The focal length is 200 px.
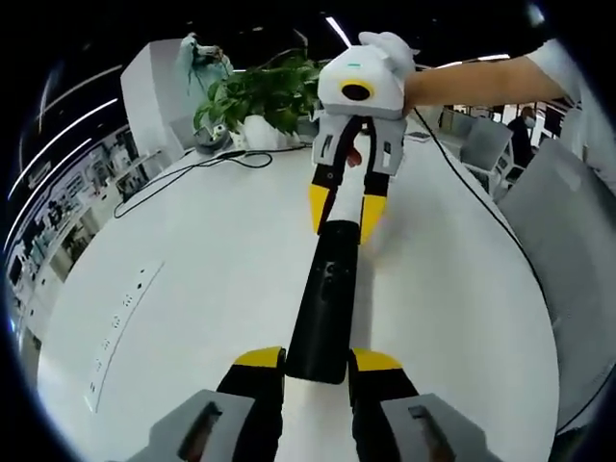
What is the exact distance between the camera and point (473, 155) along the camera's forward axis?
3.335 ft

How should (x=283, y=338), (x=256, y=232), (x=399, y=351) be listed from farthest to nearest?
1. (x=256, y=232)
2. (x=283, y=338)
3. (x=399, y=351)

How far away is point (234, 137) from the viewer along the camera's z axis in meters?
0.571

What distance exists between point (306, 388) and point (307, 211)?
0.238 metres

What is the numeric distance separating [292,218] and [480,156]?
142.7 centimetres

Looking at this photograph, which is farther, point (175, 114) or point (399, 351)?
point (175, 114)

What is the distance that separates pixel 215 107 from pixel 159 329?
0.489m

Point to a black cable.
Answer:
(183,168)

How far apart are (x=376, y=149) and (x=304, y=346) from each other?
0.176 meters

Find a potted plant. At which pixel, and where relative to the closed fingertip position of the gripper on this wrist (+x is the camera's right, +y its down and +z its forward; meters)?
(265, 91), offset (-0.130, -0.435, 0.262)

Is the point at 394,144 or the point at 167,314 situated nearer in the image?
the point at 394,144

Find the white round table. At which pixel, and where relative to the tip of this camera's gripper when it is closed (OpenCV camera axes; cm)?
(192, 250), offset (-18.8, -4.4, 14.3)

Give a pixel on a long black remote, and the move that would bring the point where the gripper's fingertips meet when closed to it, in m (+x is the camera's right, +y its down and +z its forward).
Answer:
(327, 298), offset (0.009, -0.017, 0.004)

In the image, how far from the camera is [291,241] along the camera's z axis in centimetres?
26.2

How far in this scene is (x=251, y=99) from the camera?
1.258 ft

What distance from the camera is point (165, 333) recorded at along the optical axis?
6.73 inches

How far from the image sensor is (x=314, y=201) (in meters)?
0.194

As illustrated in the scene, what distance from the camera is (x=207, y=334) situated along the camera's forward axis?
17.3 centimetres

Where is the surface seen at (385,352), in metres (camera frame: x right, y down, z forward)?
(0.058, 0.092, 0.152)

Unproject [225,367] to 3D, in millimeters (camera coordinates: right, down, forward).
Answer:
(-86, 111, 150)

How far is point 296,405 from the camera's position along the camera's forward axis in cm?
12.5
